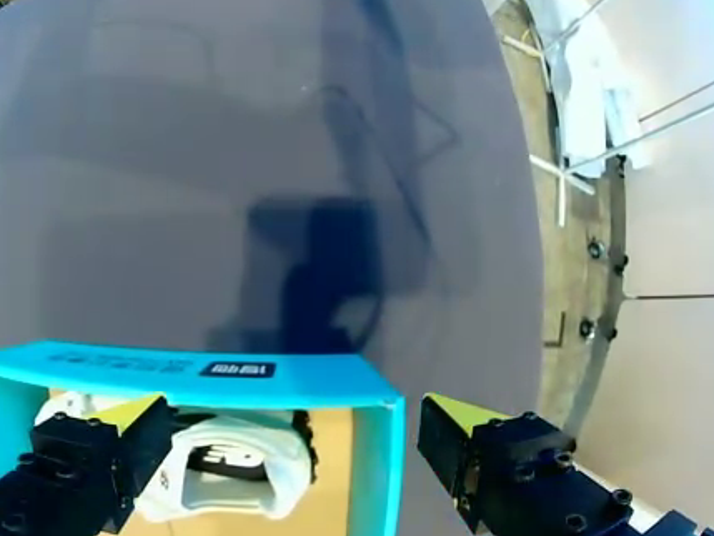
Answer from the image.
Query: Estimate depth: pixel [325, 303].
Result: 343 mm.
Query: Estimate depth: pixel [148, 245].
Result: 314 mm.
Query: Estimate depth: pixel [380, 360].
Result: 349 mm.
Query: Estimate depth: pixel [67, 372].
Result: 186 mm.
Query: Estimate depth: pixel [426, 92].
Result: 383 mm.
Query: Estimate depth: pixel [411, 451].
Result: 350 mm.
